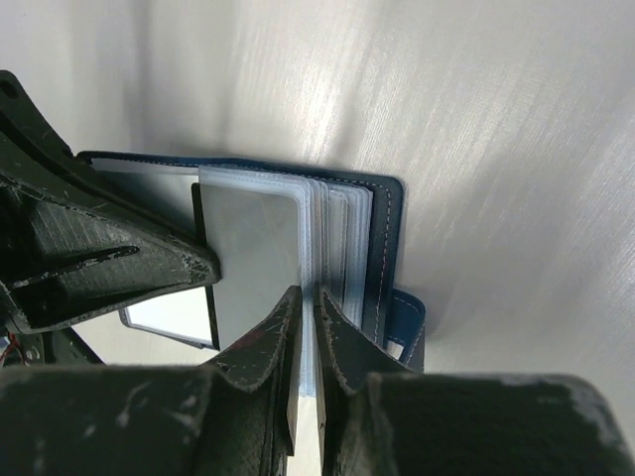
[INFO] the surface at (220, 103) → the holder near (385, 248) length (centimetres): 10
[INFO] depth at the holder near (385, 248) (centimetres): 14
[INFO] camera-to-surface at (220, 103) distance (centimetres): 17
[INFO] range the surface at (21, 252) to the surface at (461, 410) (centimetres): 18
